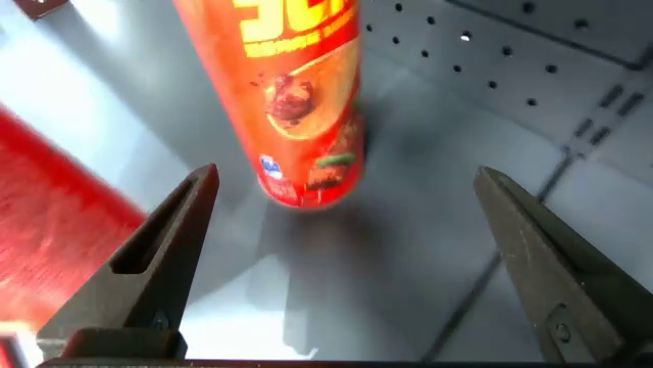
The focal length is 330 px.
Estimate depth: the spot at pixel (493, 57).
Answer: roughly 20.7 cm
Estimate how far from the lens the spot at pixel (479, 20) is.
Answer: roughly 19.8 cm
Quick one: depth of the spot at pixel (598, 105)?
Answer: roughly 18.1 cm
